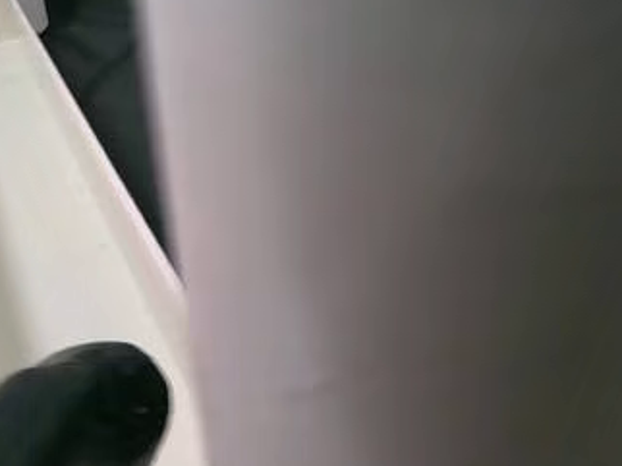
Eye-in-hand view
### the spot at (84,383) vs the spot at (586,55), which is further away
The spot at (84,383).

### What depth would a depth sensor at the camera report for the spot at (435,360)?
1.9 inches.

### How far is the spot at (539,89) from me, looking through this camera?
1.7 inches.

